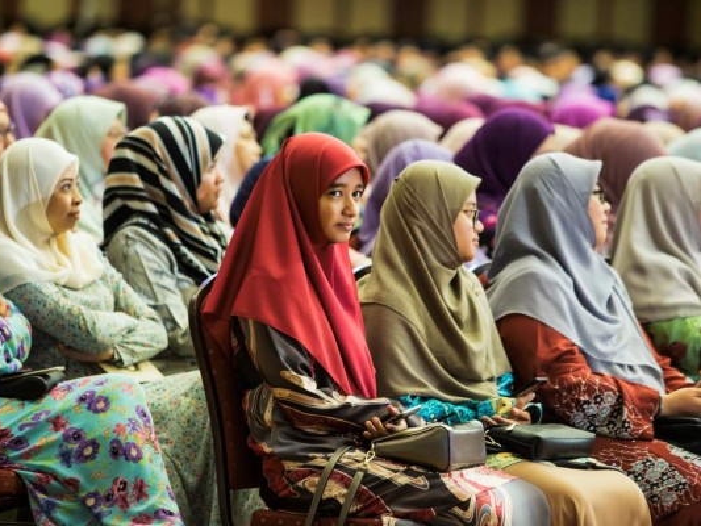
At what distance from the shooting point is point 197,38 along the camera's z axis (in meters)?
36.1

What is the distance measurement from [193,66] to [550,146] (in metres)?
15.3

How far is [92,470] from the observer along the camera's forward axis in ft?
20.2

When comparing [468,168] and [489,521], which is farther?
[468,168]

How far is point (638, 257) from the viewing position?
29.0 ft

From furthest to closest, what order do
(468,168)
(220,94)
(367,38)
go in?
(367,38)
(220,94)
(468,168)

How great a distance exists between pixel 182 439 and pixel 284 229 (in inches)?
38.4

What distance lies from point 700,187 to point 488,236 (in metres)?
1.26

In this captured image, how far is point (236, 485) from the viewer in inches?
246

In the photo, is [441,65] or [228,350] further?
[441,65]

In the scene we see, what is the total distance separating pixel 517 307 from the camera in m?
7.55

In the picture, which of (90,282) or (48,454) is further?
(90,282)

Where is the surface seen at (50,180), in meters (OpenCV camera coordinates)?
(-0.84, -0.23, 7.69)

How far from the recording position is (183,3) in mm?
46090

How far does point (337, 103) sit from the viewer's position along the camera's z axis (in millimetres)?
14427

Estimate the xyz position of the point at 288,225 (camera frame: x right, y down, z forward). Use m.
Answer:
(-0.14, -0.09, 6.30)

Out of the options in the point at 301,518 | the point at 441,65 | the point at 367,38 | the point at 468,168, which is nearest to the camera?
the point at 301,518

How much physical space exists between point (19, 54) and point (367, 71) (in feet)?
11.7

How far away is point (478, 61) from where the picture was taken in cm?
3170

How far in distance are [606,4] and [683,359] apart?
3731 cm

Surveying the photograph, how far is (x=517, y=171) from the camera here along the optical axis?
10.9m

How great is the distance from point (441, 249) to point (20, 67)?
47.8 feet

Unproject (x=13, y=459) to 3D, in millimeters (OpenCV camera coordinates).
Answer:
(-757, 442, 6184)
